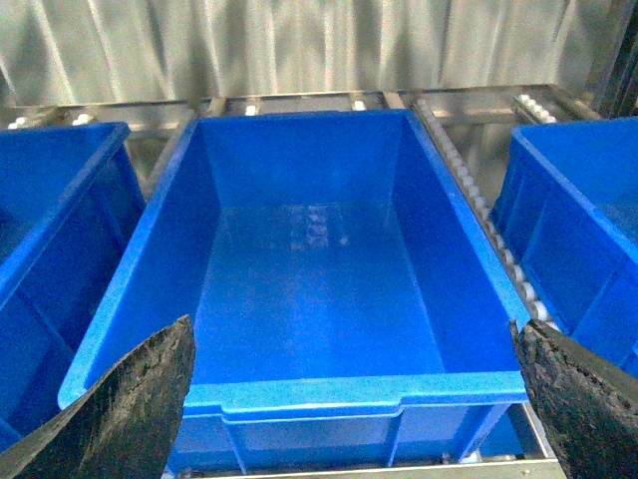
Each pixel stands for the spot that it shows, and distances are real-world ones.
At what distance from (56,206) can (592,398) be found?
52.9 cm

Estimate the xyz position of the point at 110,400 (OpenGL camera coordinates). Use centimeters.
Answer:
(-3.9, -2.9, -7.3)

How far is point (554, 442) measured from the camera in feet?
0.280

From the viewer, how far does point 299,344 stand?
52.3 centimetres

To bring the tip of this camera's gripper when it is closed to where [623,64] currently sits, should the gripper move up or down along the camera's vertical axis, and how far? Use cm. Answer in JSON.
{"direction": "up", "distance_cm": 47.3}

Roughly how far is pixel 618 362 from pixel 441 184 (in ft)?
0.896

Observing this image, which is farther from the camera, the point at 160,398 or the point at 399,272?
the point at 399,272

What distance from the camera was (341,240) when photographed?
68.8 cm

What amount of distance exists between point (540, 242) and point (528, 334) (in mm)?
540

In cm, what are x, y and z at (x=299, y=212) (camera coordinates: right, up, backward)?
(-3.8, 6.2, -76.8)

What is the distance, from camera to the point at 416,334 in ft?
1.731

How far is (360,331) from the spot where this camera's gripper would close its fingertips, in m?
0.449

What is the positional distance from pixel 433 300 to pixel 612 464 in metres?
0.478

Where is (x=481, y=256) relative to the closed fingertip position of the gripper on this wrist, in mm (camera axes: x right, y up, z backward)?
(152, 10, -289)

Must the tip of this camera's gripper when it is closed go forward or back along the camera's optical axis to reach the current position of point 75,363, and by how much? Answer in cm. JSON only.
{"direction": "forward", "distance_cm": 20.1}

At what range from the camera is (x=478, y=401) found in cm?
29.1

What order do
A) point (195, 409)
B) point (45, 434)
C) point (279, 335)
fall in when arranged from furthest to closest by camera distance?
point (279, 335)
point (195, 409)
point (45, 434)

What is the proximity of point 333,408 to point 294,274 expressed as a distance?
35.8cm

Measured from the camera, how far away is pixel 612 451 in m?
0.071

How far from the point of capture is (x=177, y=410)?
0.307 feet

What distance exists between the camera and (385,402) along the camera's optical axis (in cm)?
27.9

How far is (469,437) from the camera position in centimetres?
36.5

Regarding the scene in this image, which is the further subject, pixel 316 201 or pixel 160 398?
pixel 316 201

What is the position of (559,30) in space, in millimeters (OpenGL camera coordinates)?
(676, 602, -1106)

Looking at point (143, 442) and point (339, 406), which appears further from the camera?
point (339, 406)

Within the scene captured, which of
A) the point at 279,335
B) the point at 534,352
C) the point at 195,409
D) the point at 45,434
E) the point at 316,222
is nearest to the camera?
the point at 45,434
